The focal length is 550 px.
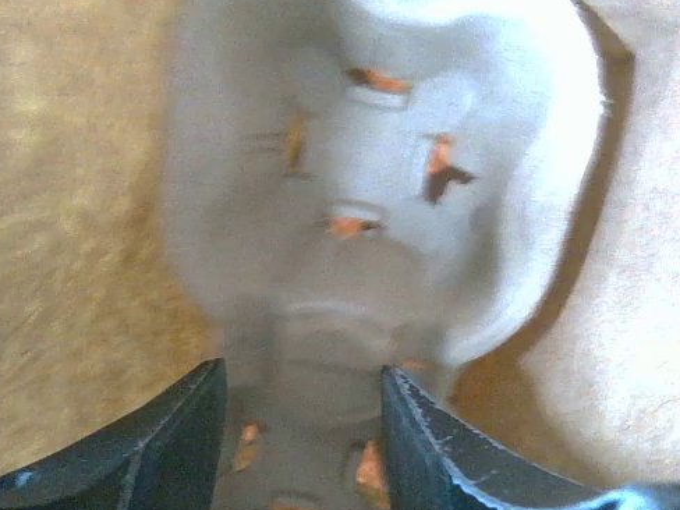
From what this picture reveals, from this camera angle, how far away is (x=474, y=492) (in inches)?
2.59

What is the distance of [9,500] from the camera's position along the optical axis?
0.058 meters

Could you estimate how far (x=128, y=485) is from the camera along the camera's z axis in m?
0.073

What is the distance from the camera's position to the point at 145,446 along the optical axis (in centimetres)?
8.5

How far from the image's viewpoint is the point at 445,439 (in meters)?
0.091

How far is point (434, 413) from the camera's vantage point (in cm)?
10.5

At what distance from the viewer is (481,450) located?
86mm

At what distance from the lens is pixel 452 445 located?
0.290 feet
